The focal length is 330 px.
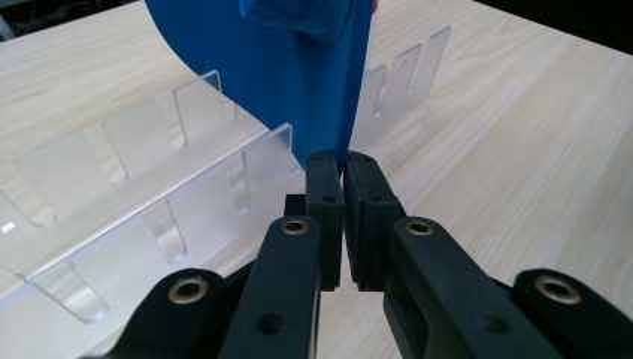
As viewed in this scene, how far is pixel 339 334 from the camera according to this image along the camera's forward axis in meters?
0.164

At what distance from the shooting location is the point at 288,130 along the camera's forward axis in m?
0.163

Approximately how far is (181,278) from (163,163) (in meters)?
0.156

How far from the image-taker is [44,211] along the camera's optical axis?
7.40 inches

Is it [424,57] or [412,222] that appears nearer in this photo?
[412,222]

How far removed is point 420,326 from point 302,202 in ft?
0.151

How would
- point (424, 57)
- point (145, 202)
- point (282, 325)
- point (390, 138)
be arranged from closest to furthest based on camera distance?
point (282, 325), point (145, 202), point (424, 57), point (390, 138)

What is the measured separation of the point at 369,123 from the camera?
0.754ft

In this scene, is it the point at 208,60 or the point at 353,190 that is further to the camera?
the point at 208,60

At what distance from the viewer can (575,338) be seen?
49 millimetres

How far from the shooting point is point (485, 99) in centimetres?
28.7

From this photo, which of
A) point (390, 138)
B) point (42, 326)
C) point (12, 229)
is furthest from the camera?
point (390, 138)

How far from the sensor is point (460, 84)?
300 mm

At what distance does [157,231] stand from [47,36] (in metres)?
0.338

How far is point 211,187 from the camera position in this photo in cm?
14.6

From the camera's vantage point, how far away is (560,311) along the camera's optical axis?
5.4 cm

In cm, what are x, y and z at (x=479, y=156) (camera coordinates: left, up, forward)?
(-12.3, 1.8, 24.3)

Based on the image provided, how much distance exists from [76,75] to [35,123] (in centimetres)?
6.5

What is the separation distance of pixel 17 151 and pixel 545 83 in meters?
0.447

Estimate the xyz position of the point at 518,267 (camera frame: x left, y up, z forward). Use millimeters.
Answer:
(-119, -51, 189)

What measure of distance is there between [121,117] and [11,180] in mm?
121

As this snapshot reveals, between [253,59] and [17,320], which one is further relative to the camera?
[253,59]

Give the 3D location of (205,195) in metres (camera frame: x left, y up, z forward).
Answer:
(0.050, -0.007, 0.145)
